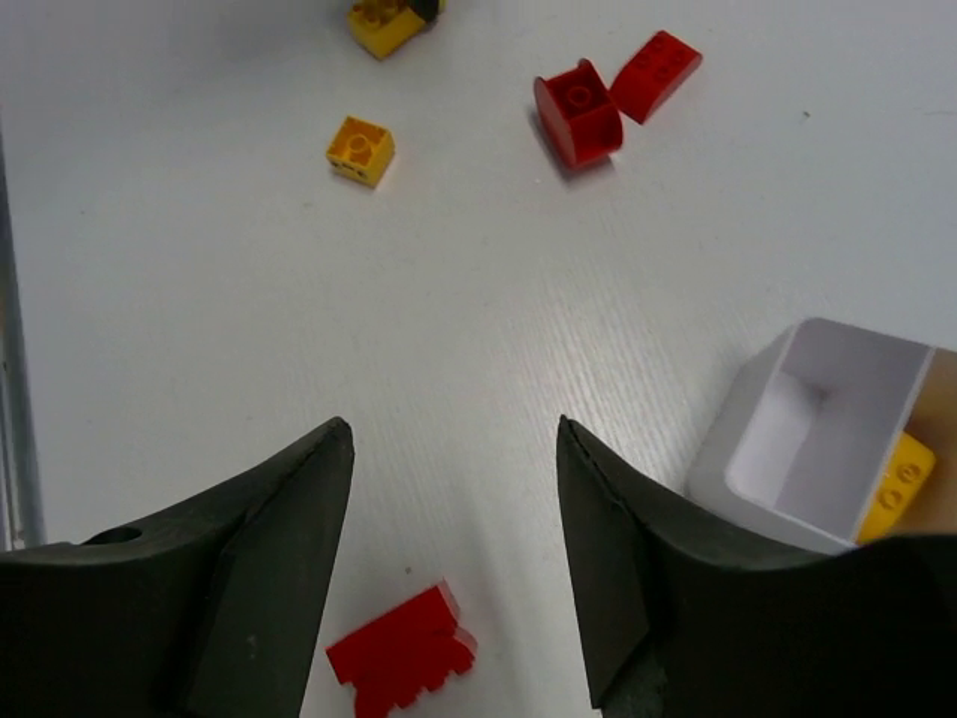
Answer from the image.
Query: How far left or right of the fingertips is the yellow brick at x=361, y=153?
Result: Left 7.0 centimeters
Query: If we only count the gripper's forward direction, how far is the yellow brick at x=361, y=153 from the fingertips?
Result: Approximately 25.8 centimeters
